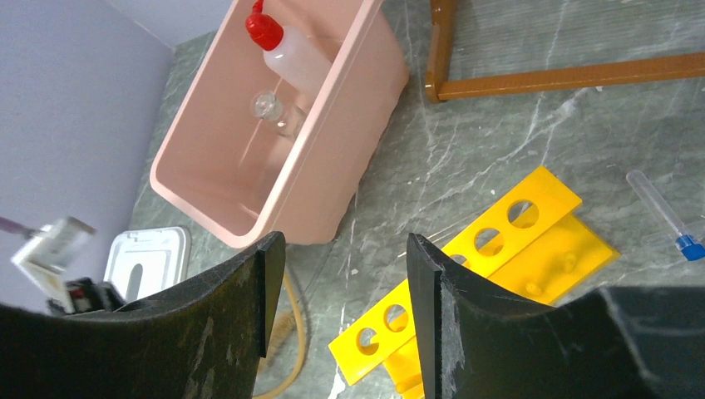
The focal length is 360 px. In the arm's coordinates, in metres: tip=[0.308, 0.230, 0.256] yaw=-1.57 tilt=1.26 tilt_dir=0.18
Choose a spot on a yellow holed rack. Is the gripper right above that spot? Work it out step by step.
Yellow holed rack: at (544, 253)
Going straight down, the gripper lands at: (478, 289)
Error right in the picture ≈ 0.063 m
Error up in the picture ≈ 0.027 m
Picture right, in the arm's axes = (cos(yaw), sin(yaw)) = (cos(-1.57), sin(-1.57)) = (0.001, -1.000)
Picture up, in the arm's axes = (-sin(yaw), cos(yaw)) = (1.000, 0.001)
Move = error right × picture right + error up × picture up = 0.063 × (0.001, -1.000) + 0.027 × (1.000, 0.001) = (0.027, -0.063) m
New position = tip + move = (0.308, 0.230) + (0.027, -0.063) = (0.335, 0.167) m
Length of the move = √(0.027² + (-0.063)²) = 0.069 m
Lined up (within 0.02 m)? 0.069 ≥ 0.02, so no
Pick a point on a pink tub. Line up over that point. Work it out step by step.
Pink tub: at (255, 183)
Going straight down, the gripper lands at: (478, 289)
Error right in the picture ≈ -0.299 m
Error up in the picture ≈ 0.164 m
Picture right, in the arm's axes = (cos(yaw), sin(yaw)) = (cos(-1.57), sin(-1.57)) = (0.001, -1.000)
Picture up, in the arm's axes = (-sin(yaw), cos(yaw)) = (1.000, 0.001)
Move = error right × picture right + error up × picture up = -0.299 × (0.001, -1.000) + 0.164 × (1.000, 0.001) = (0.164, 0.299) m
New position = tip + move = (0.308, 0.230) + (0.164, 0.299) = (0.472, 0.529) m
Length of the move = √(0.164² + 0.299²) = 0.341 m
Lined up to begin with (within 0.02 m)? 0.341 ≥ 0.02, so no
